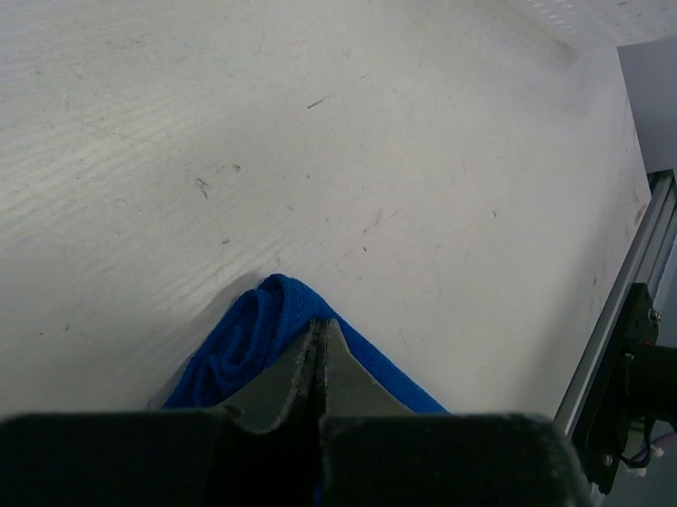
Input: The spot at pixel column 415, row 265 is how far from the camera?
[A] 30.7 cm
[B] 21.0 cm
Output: [B]
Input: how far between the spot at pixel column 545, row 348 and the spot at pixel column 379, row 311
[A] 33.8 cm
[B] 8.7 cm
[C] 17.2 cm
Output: [C]
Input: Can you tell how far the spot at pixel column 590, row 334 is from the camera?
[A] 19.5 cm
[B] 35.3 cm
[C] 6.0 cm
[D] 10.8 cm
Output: [B]
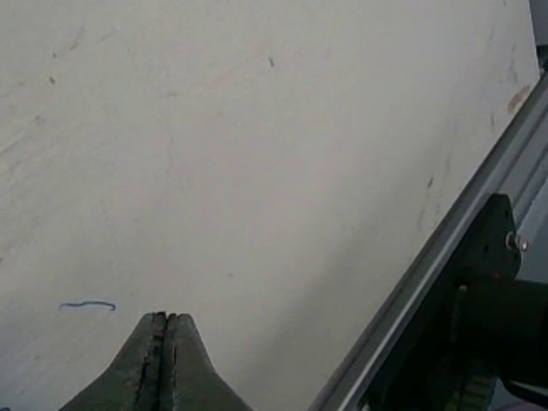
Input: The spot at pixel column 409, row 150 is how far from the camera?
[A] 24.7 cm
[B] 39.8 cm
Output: [B]
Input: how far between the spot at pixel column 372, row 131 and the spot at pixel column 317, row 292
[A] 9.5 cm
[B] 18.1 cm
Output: [A]
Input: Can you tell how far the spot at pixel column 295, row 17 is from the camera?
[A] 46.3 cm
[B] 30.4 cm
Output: [B]
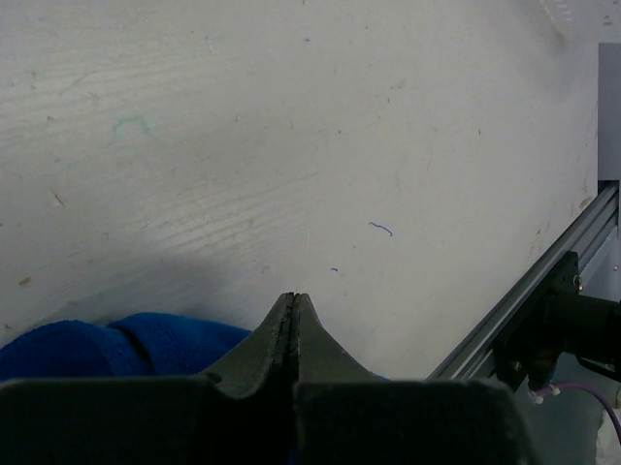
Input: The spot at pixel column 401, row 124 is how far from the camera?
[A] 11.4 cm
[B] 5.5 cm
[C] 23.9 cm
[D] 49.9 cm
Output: [C]
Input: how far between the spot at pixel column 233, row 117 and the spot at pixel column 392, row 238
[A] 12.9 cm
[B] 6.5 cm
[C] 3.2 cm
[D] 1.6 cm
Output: [A]
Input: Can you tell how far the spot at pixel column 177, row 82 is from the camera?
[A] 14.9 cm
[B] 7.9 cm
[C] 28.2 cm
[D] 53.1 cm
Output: [A]
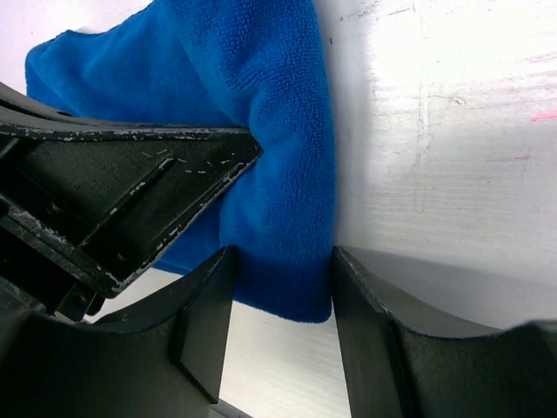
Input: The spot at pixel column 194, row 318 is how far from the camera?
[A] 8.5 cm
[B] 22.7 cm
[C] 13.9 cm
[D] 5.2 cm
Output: [A]
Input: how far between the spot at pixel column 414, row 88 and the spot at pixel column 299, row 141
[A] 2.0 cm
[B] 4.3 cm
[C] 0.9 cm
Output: [B]
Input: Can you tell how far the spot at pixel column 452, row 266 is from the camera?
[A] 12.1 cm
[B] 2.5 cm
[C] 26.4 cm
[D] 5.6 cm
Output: [A]
